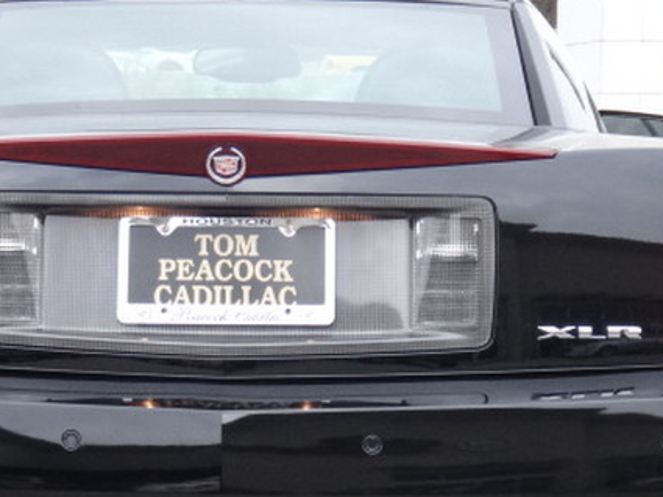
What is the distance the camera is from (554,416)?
347 cm

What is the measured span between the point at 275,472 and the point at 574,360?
0.56 m

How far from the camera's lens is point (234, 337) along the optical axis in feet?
11.6

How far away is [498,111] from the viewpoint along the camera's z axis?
415cm

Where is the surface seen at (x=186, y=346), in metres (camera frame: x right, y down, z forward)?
(-0.24, 0.16, 3.51)

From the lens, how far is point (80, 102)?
4143 mm

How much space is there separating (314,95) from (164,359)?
97 centimetres

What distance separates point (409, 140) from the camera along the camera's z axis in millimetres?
3640

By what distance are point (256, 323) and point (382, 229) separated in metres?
0.27

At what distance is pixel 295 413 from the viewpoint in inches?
135

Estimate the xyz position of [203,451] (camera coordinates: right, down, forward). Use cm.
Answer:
(-21, 33, 340)

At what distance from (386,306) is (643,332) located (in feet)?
1.47

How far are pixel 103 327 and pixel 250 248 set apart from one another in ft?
0.92

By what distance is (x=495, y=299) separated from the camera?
3580mm

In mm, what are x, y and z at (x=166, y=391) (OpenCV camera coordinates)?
(-274, 238, 3487)

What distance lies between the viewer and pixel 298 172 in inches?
140

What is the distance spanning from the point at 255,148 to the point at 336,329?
33 centimetres

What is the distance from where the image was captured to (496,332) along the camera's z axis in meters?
3.57
